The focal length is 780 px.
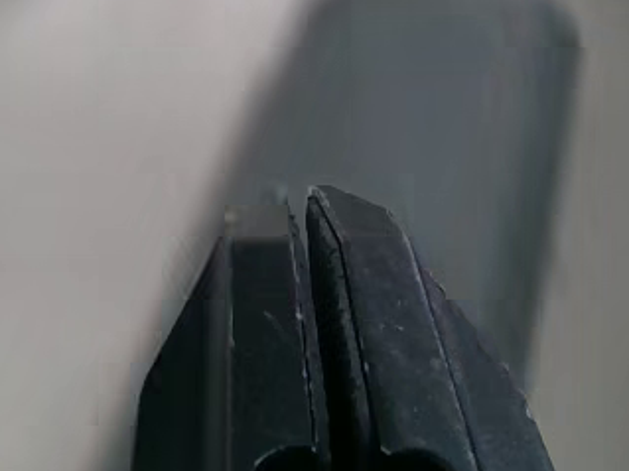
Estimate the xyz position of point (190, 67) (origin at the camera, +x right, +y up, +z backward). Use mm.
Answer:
(-31, 42, -188)

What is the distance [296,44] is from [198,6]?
31 millimetres

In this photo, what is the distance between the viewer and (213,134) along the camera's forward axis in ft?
0.578

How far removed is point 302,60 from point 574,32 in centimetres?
6.4

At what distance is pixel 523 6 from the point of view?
19.0 cm

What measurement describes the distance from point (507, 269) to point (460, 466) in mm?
98

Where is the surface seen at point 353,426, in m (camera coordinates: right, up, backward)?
(0.003, -0.015, -0.063)

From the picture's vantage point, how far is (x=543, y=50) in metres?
0.182

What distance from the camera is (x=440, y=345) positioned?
0.227ft

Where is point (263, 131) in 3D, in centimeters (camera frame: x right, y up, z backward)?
(-1.2, 2.4, -17.6)

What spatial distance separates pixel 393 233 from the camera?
79mm

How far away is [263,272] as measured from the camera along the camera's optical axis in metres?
0.074

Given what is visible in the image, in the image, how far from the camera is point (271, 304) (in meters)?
0.071

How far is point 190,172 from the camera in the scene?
172 millimetres

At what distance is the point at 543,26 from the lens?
186 mm
